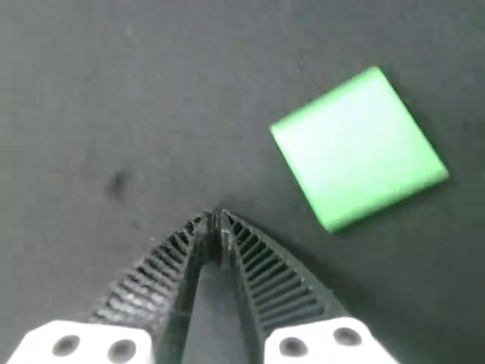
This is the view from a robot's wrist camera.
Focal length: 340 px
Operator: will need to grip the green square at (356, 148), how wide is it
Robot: Around 4.2 centimetres.
